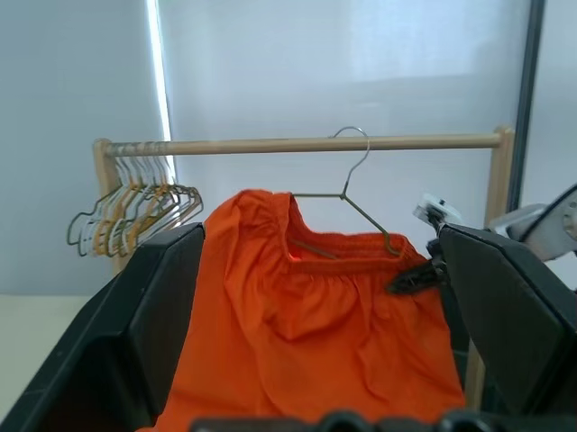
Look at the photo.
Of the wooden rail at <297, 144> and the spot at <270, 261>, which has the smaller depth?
The spot at <270, 261>.

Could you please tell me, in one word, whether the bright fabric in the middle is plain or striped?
Plain

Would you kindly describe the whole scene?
A wooden rack stands in front of pale, backlit panels, with a bunch of wire hangers gathered at its left end. A single hanger on the rail is at the neckline of an orange garment, and part of another robotic device is visible on the right. Dark gripper parts frame the lower edges of the view.

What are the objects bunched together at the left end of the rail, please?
Wire clothes hangers

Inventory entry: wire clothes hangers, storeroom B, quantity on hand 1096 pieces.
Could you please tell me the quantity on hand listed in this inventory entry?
The quantity on hand is listed as 1096 pieces.

